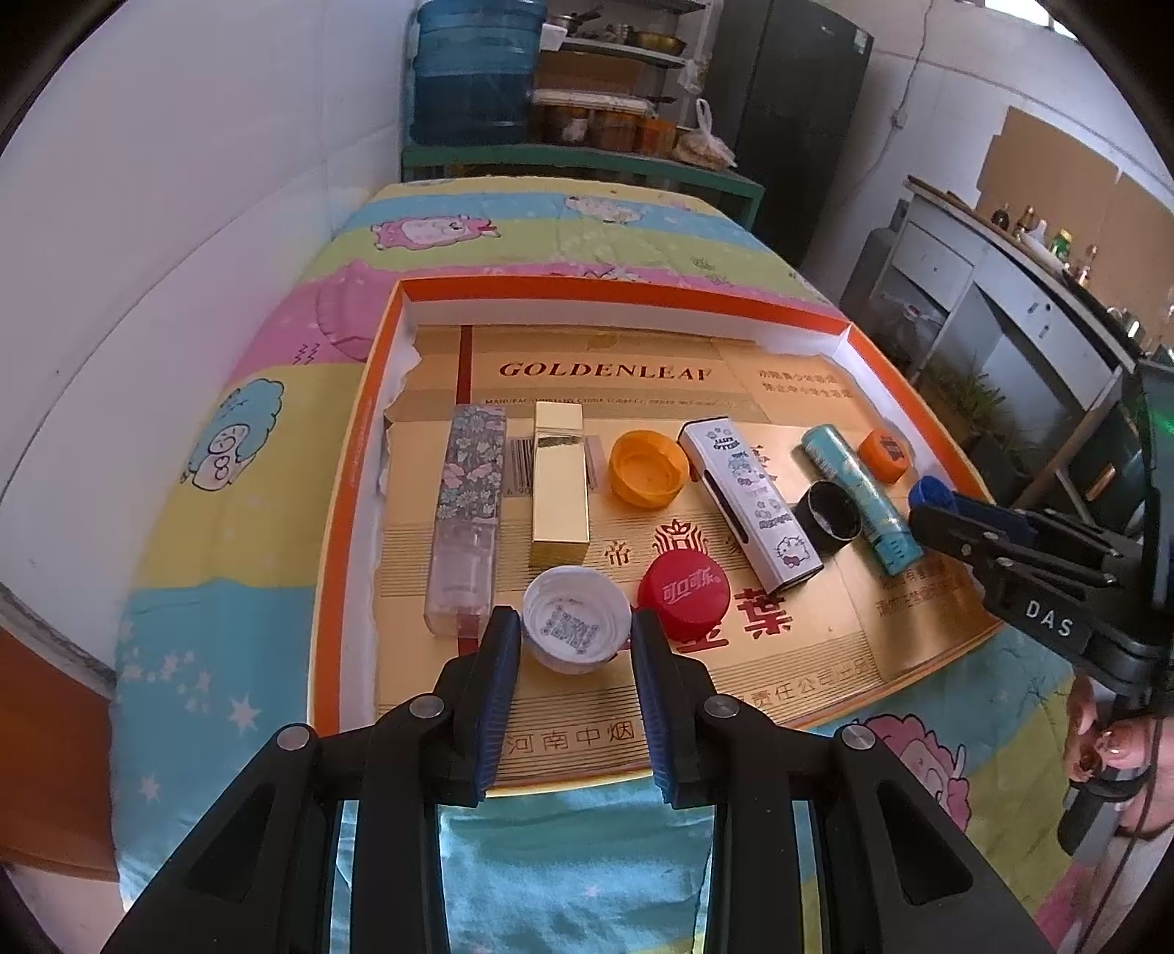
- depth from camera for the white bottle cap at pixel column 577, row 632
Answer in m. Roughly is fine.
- 0.13 m
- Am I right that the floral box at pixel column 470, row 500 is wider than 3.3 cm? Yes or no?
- no
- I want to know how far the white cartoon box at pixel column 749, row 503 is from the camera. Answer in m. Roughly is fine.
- 0.16 m
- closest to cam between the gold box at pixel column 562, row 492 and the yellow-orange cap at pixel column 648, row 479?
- the gold box
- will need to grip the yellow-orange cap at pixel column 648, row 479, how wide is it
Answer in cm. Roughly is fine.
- 3 cm
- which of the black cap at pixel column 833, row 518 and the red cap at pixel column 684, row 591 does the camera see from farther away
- the black cap
